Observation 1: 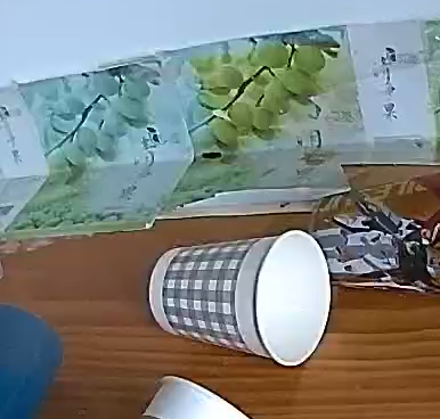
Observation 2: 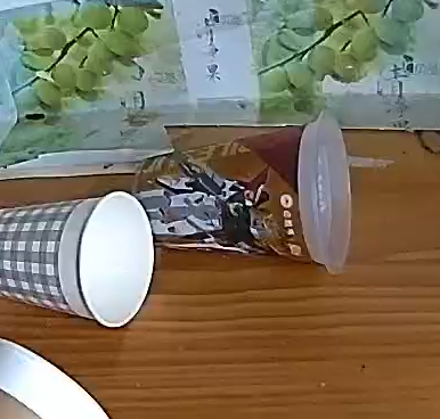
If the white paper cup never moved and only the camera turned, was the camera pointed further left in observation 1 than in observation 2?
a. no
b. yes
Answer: b. yes
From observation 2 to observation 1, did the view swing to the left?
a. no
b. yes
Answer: b. yes
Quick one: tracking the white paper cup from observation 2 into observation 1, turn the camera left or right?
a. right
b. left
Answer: a. right
